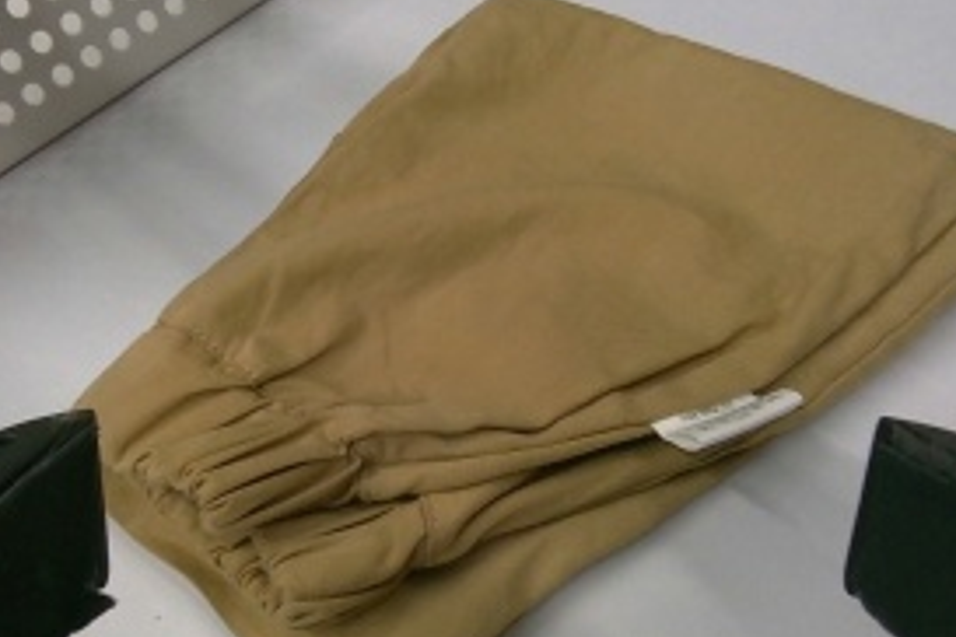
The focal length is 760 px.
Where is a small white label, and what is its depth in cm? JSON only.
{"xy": [702, 428], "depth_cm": 15.6}
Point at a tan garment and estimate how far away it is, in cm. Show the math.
Location: (614, 229)
Edge pixels: (204, 587), (801, 78)
Apparent size = sqrt((801 - 204)**2 + (587 - 78)**2) = 785 px
Physical size ~ 21.6 cm
Depth = focal length * physical size / apparent size = 760 * 21.6 / 785 = 20.9 cm
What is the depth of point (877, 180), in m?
0.19
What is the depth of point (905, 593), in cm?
7.8
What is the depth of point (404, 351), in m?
0.20
